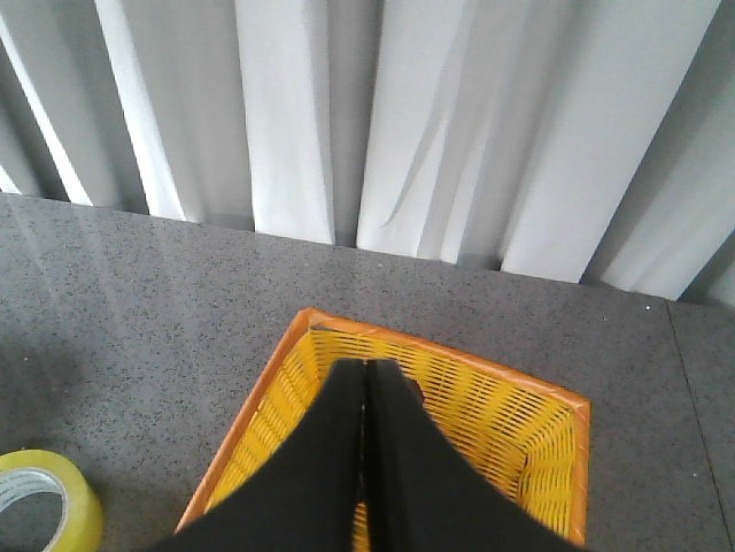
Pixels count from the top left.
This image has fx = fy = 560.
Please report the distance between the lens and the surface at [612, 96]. Approximately 19.5 inches.
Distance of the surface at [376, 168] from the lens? Approximately 23.8 inches.
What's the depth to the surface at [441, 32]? Approximately 18.6 inches.
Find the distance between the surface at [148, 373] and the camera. Approximately 22.5 inches.
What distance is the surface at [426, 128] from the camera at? Approximately 21.5 inches.
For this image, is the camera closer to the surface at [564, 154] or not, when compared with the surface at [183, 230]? Yes.
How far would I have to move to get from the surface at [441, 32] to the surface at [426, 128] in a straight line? Approximately 3.8 inches.
